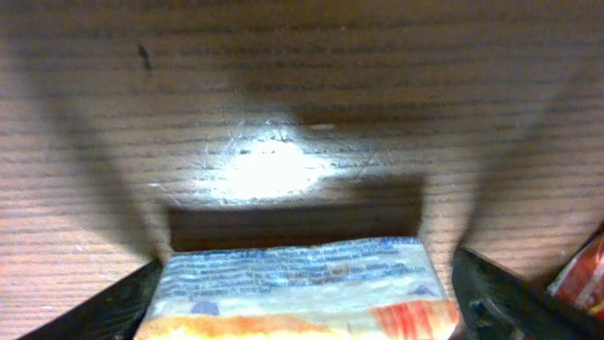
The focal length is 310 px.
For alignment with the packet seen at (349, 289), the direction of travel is right.
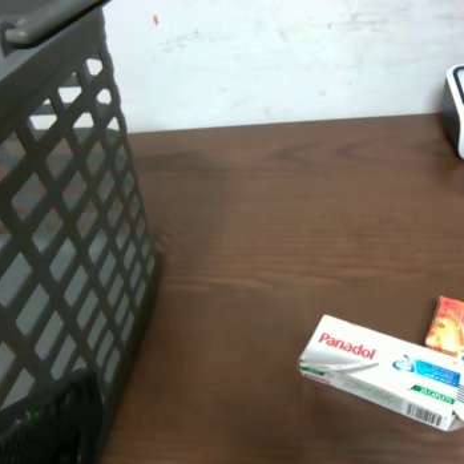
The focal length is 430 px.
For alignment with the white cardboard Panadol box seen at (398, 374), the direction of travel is right.
